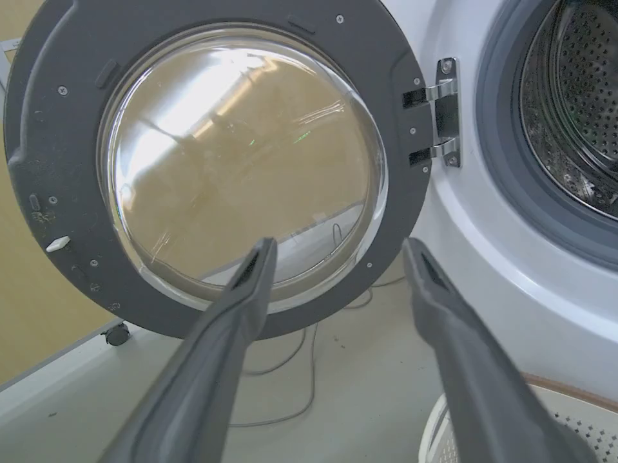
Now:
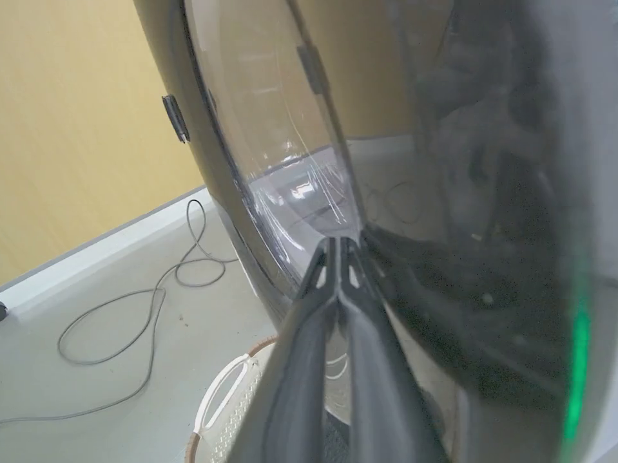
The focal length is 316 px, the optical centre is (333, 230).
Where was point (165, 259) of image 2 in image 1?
hidden
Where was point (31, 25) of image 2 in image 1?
hidden
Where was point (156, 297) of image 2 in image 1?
hidden
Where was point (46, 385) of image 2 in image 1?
hidden
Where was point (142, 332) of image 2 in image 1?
[300, 349]
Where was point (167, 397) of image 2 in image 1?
[335, 422]
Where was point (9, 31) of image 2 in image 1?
hidden
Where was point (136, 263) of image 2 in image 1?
hidden
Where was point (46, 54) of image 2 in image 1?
hidden
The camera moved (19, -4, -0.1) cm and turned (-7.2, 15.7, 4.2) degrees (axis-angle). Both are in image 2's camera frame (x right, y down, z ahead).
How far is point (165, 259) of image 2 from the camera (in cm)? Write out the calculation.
Match in image 1: hidden, so can't triangulate
Depth ~ 96.4 cm
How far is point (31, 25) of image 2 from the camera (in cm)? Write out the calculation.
Match in image 1: hidden, so can't triangulate
Depth ~ 69.9 cm
